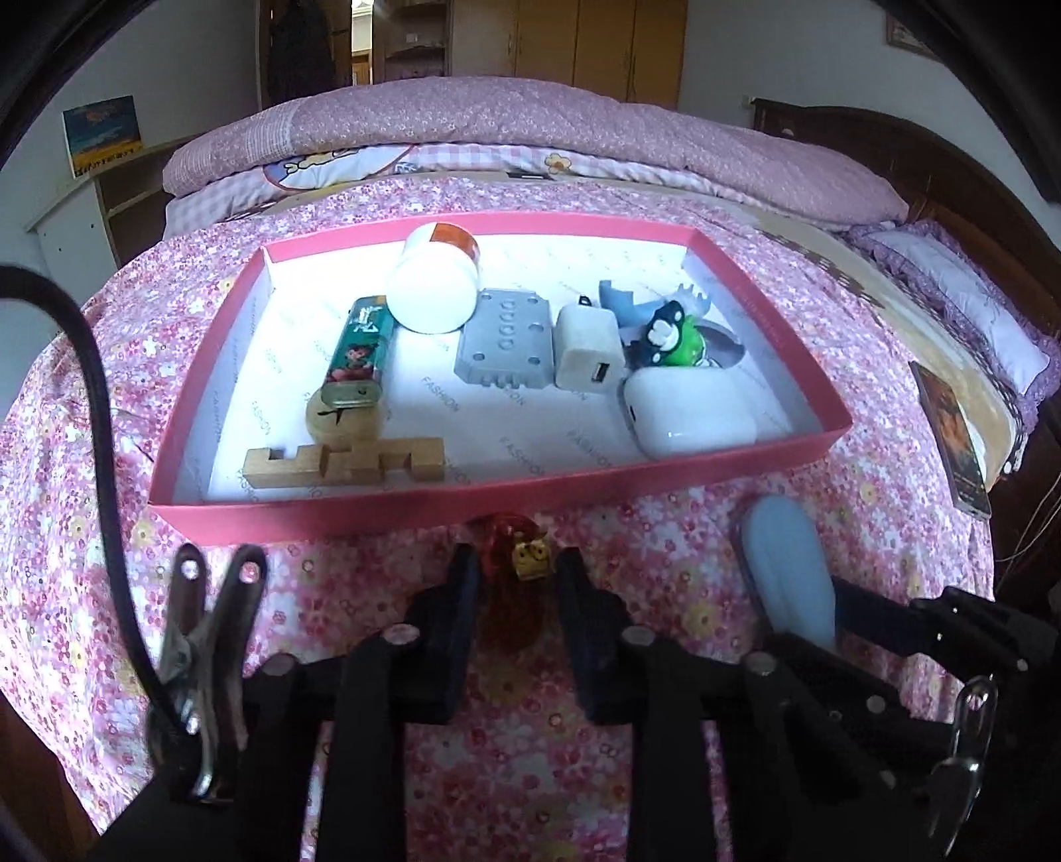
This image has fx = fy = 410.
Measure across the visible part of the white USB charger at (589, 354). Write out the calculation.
Real size ≈ 3.7 cm
Endpoints: (587, 305), (591, 392)
Size in pixels = √((591 - 587)² + (392 - 305)²) = 87 px
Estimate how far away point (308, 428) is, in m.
0.138
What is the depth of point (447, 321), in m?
0.176
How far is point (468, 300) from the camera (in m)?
0.168
